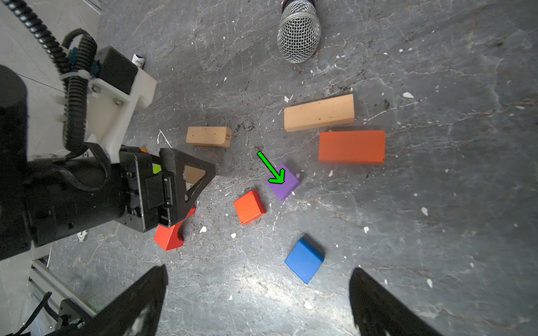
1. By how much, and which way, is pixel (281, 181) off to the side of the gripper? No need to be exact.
right 0.03 meters
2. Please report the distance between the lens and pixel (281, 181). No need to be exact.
0.22 meters
